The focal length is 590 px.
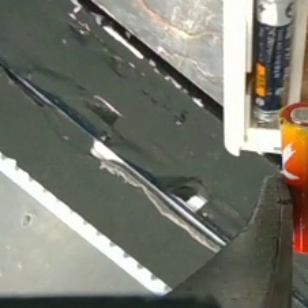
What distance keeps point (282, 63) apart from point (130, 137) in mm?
214

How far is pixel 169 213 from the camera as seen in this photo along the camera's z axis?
1.172ft

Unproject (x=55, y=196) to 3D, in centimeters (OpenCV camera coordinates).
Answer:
(-5.7, 2.6, 39.3)

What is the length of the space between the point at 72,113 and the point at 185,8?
98 mm

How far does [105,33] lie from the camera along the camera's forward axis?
1.109 feet

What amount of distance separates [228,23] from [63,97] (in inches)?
9.19

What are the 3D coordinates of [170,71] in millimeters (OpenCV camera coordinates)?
(10, -45, 330)

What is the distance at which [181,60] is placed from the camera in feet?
1.06

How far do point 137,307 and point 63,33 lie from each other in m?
0.33

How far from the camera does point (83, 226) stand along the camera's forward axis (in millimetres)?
394

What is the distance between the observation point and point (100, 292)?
0.41 meters

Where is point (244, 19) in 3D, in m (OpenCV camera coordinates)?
(0.021, -0.032, 0.139)

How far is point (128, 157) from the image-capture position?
36.0cm

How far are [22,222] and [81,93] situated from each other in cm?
10.5

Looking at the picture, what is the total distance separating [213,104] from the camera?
326 mm

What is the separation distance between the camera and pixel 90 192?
380 mm

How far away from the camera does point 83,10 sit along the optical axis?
338 millimetres

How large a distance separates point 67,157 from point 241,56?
0.796 feet
